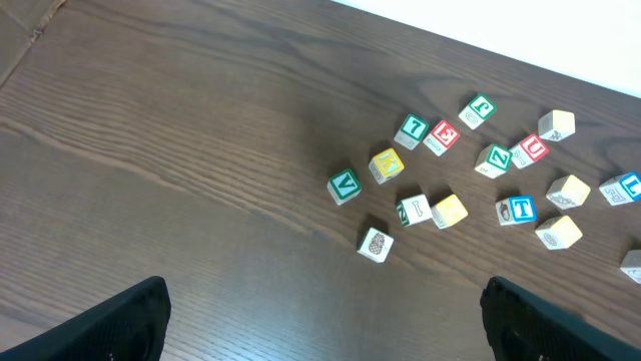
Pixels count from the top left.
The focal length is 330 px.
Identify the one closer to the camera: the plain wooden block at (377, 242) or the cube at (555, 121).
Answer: the plain wooden block
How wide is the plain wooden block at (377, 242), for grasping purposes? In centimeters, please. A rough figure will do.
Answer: around 3 centimeters
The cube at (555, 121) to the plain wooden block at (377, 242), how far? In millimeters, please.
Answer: around 298 millimeters
